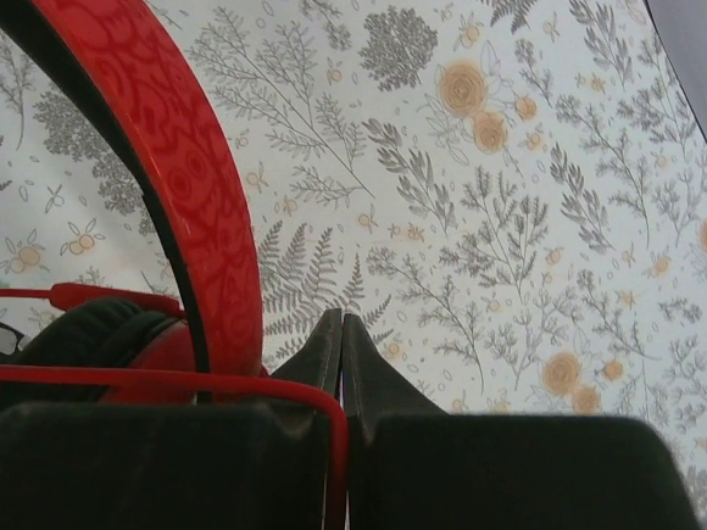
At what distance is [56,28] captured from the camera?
7.8 cm

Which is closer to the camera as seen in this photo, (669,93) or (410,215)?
(410,215)

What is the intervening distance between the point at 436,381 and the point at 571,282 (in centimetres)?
14.7

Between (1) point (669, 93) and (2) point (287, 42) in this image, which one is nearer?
(2) point (287, 42)

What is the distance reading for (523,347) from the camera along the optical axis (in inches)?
16.40

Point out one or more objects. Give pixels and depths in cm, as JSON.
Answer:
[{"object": "ear cup", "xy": [113, 333], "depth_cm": 11.9}]

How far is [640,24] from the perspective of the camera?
404 millimetres

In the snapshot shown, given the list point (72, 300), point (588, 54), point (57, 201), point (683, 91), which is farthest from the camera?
point (683, 91)

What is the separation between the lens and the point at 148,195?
3.47 inches

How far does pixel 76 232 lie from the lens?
1.042 ft

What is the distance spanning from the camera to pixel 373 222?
1.208 ft

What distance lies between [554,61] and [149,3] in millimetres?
308

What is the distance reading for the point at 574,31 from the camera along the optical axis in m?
0.390

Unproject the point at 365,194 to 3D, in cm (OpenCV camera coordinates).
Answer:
(0.9, -5.4, 36.4)

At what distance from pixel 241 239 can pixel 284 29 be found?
27.6cm

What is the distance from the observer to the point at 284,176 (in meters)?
0.347

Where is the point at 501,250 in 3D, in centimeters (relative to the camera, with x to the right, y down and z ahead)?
(12.3, -1.2, 39.9)

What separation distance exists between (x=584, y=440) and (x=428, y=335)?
0.365m
